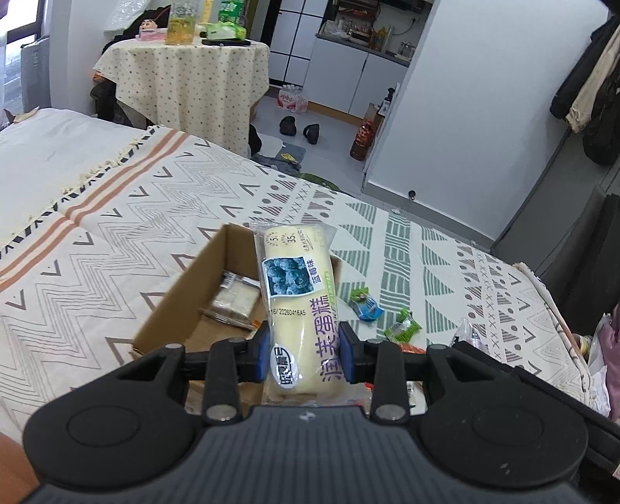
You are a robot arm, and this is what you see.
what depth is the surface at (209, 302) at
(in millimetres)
352 millimetres

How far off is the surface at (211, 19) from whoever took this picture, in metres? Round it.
0.79 metres

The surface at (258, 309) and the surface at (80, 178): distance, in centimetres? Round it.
51 centimetres

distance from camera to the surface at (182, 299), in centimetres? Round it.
28 centimetres

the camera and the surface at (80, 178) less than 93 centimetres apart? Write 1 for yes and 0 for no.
1

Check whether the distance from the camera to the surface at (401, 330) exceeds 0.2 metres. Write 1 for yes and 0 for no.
1

